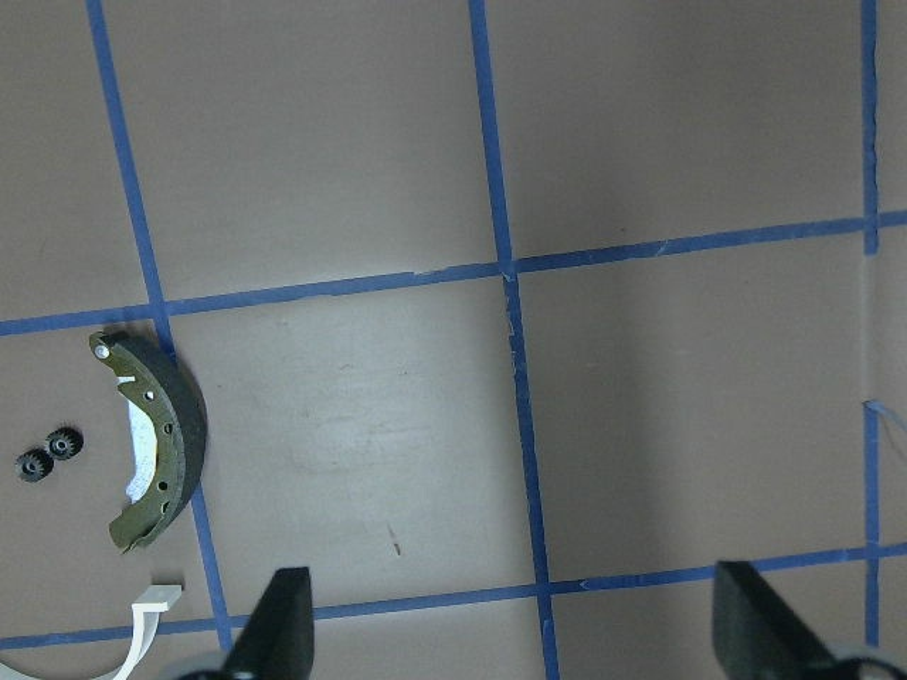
So how far away from us is the brake shoe located at <153, 459> in this picture? A rough figure will do. Answer: around 46 cm
How far to the side of the end effector does the brake shoe located at <153, 459> lie? A rough figure will do. Answer: 23 cm left
How far is the gears located at <43, 458> laterally from where the fingertips are? A rough figure will do. Answer: 31 cm left
